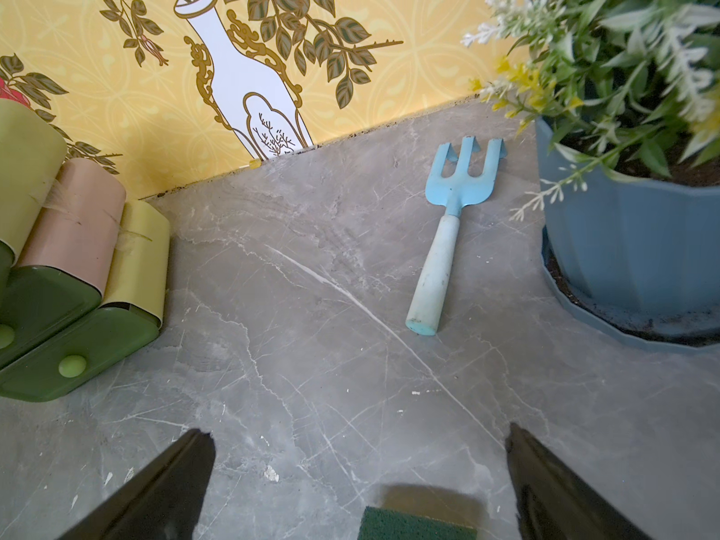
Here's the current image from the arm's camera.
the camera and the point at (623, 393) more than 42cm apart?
No
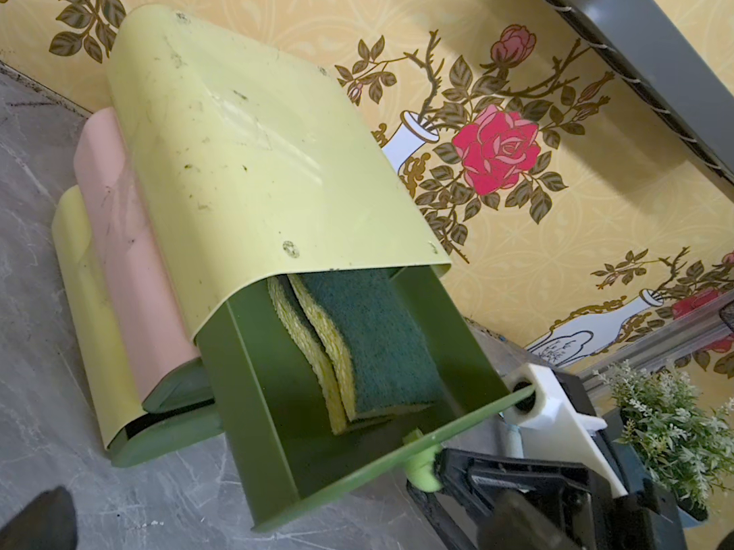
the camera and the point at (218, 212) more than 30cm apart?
No
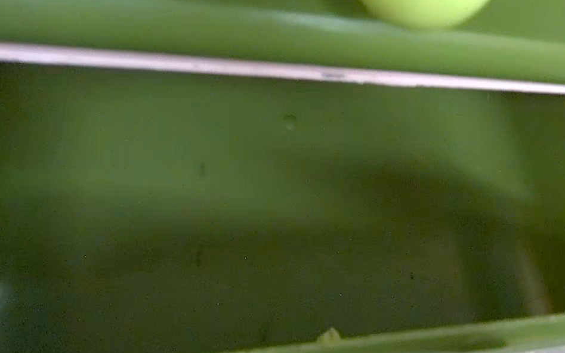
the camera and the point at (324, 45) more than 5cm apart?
Yes
